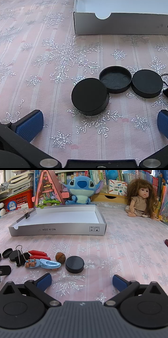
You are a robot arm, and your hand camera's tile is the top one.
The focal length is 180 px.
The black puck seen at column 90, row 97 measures 3.5 cm across.
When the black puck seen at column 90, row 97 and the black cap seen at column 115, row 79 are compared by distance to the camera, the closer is the black puck.
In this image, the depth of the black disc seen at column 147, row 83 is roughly 17.3 cm.
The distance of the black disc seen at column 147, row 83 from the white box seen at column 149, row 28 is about 9.7 cm.
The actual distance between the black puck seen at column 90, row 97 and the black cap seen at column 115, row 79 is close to 4.0 cm.
